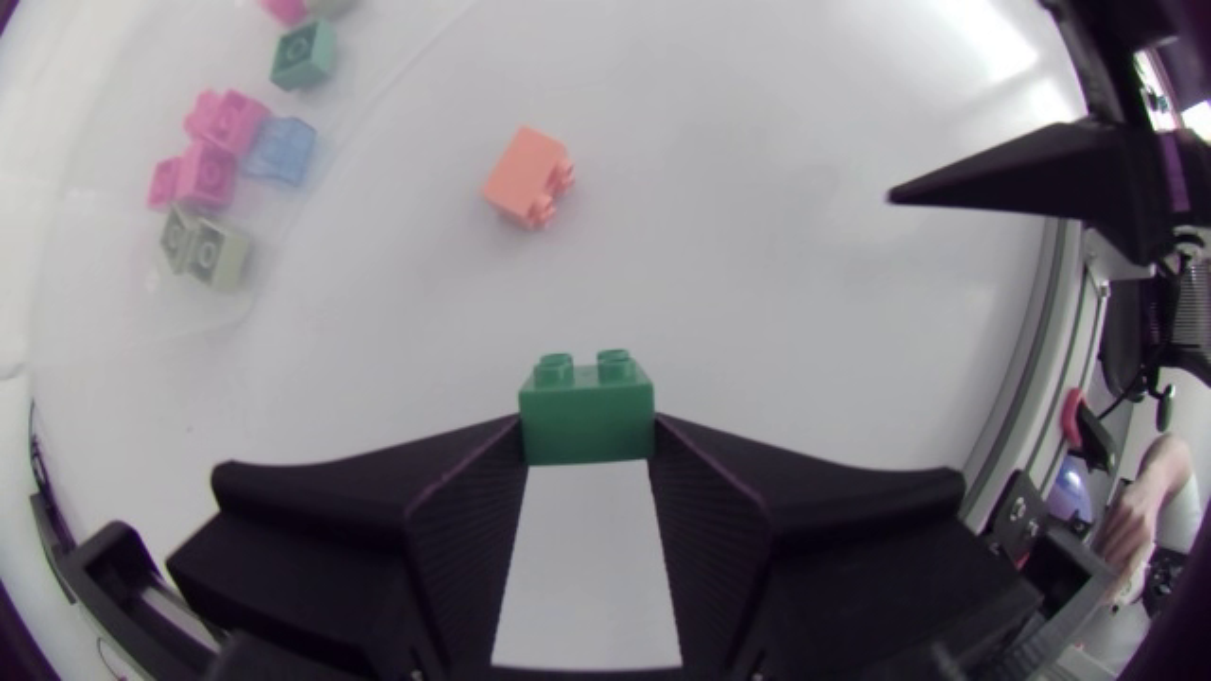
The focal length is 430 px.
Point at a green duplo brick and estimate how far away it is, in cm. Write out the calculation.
Position in the image: (589, 405)
Edges: (519, 412), (653, 403)
Size in the image = sqrt((653 - 519)^2 + (412 - 403)^2) = 134 px
Physical size: about 3.1 cm
Depth = focal length * physical size / size in the image = 430 * 3.1 / 134 = 9.9 cm
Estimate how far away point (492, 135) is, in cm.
17.8
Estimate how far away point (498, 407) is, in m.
0.18
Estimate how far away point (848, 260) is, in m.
0.17
